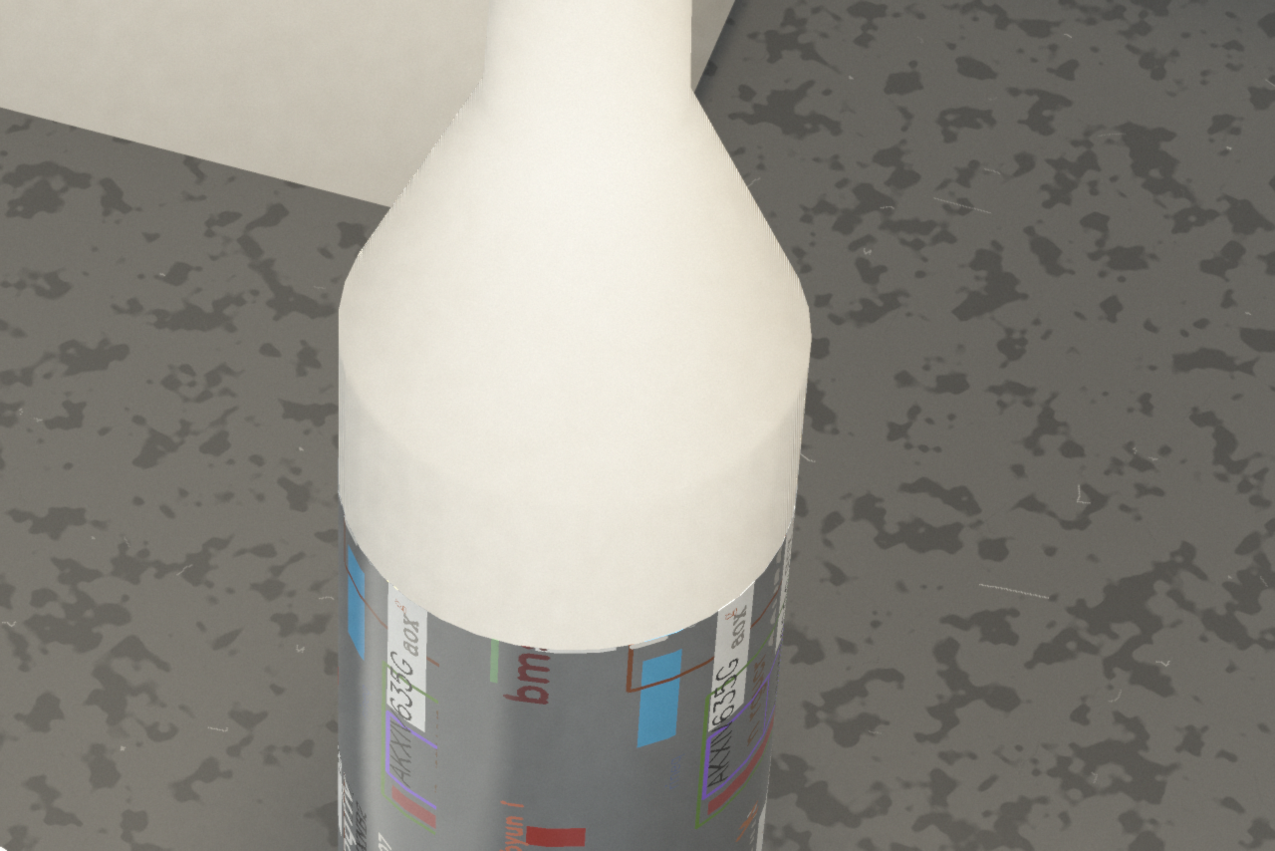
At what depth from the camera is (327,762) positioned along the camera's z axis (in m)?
1.018

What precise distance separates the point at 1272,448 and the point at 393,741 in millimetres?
269

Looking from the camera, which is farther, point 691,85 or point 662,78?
point 691,85

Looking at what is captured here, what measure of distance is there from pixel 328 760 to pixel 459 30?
0.158m

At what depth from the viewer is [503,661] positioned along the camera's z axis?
84.9 cm

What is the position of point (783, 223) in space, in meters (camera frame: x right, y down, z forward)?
(0.031, -0.043, 1.120)

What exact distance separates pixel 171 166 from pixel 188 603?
122mm

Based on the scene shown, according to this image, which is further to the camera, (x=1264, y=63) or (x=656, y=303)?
(x=1264, y=63)

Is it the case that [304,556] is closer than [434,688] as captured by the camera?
No

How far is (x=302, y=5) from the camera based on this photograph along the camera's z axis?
1083 mm

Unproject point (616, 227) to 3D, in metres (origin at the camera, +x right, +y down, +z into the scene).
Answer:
(-0.003, -0.030, 0.800)

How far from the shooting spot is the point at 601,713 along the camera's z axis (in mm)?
858

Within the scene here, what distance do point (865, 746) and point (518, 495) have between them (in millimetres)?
223

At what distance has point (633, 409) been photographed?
813 millimetres

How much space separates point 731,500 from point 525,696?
5.1cm

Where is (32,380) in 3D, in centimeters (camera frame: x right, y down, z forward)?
(-12.4, -0.9, 108.1)

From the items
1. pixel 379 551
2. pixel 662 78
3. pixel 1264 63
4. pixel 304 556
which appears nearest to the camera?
pixel 662 78

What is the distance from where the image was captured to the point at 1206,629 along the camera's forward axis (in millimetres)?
1050

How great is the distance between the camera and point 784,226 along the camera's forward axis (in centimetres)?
112.0

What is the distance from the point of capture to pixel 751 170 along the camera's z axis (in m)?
1.131

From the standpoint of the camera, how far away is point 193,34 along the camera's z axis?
109.9 centimetres

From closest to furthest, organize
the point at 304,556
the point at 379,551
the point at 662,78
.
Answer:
the point at 662,78 < the point at 379,551 < the point at 304,556

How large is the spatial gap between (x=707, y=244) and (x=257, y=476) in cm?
27.3
